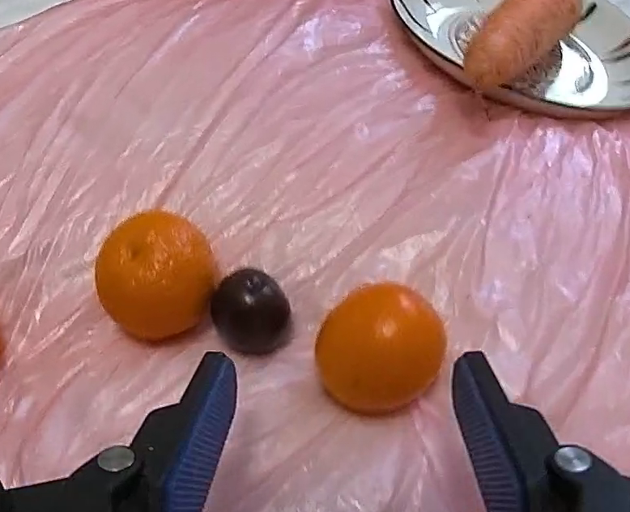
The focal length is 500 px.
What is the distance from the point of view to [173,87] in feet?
0.757

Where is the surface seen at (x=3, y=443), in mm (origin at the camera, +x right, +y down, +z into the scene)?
(-108, 65, 139)

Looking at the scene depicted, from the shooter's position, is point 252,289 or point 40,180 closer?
point 252,289

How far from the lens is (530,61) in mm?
234

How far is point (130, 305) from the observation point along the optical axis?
16.1 centimetres

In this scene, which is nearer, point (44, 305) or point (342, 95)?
point (44, 305)

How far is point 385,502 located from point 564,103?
0.207 m

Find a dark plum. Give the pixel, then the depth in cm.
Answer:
(251, 311), 16.2 cm

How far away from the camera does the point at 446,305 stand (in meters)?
0.168

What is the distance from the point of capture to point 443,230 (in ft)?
0.617

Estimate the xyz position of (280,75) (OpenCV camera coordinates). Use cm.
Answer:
(-1.8, -9.0, 23.8)

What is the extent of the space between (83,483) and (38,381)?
0.356ft

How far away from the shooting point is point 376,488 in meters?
0.135

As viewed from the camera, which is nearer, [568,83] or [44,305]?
[44,305]

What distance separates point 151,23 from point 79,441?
0.770 feet

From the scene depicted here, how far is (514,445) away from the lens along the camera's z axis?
3.17 inches

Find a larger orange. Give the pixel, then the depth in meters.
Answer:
[154,275], 0.159 meters

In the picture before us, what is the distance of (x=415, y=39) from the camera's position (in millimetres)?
259

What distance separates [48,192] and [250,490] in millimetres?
151
